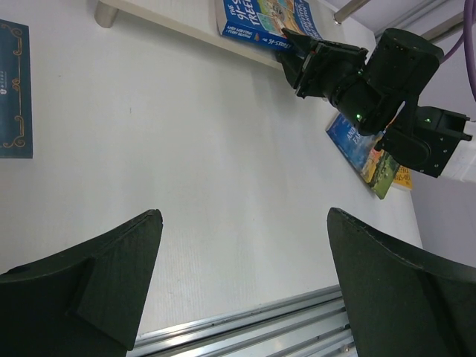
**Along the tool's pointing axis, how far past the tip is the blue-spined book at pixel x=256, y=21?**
Approximately 37.5 centimeters

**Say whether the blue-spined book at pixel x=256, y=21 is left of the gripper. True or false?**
False

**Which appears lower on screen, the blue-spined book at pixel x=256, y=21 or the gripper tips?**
The gripper tips

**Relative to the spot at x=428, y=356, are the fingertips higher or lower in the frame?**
Higher

